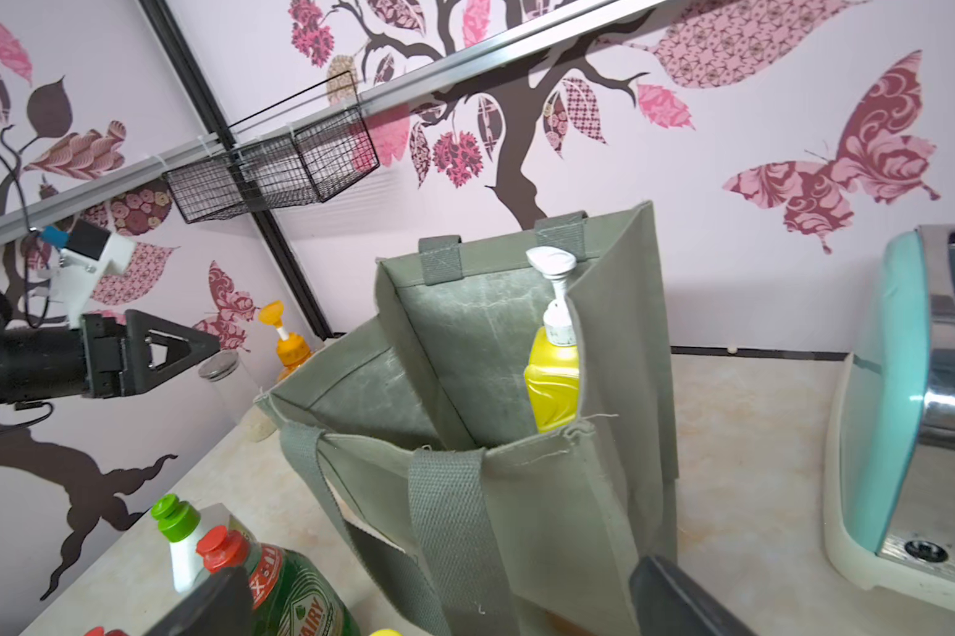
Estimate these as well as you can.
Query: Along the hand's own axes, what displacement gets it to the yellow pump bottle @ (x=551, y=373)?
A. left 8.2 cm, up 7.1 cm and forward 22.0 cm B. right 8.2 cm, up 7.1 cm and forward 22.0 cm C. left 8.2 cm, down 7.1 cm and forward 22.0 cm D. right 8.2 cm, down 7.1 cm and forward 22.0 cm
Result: D
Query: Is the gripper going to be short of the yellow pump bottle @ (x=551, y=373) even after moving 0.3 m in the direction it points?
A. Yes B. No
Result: B
